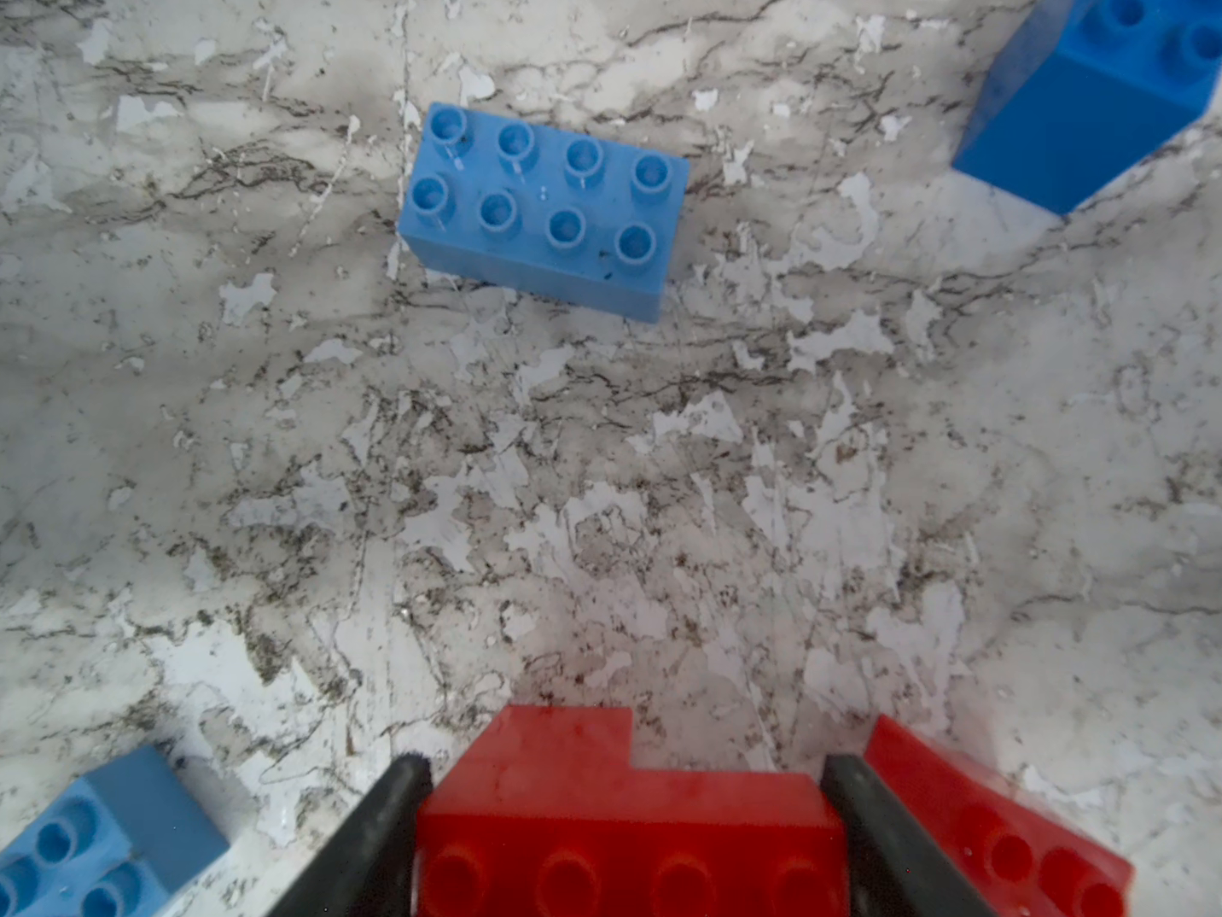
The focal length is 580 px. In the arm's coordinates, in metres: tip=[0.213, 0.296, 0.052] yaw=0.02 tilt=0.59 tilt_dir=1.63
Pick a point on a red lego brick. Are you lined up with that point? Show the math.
Red lego brick: pixel (631, 855)
Spot straight below the gripper: (616, 796)
Error right in the image ≈ 0.002 m
Error up in the image ≈ 0.000 m
Image right, in the arm's axes = (cos(yaw), sin(yaw)) = (cos(0.02), sin(0.02)) = (1.000, 0.020)
Image up, in the arm's axes = (-sin(yaw), cos(yaw)) = (-0.020, 1.000)
Move = error right × image right + error up × image up = 0.002 × (1.000, 0.020) + 0.000 × (-0.020, 1.000) = (0.002, 0.000) m
Goal = tip + move = (0.213, 0.296) + (0.002, 0.000) = (0.215, 0.296) m
Length of the move = √(0.002² + 0.000²) = 0.002 m
Lined up (within 0.02 m)? 0.002 < 0.02, so yes
